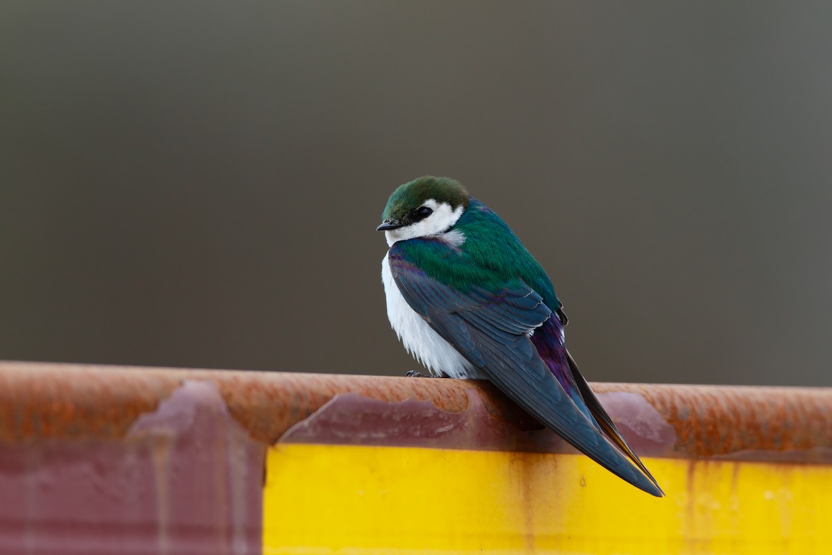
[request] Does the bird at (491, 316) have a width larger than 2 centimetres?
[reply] yep
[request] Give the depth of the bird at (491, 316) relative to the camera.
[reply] 42 centimetres
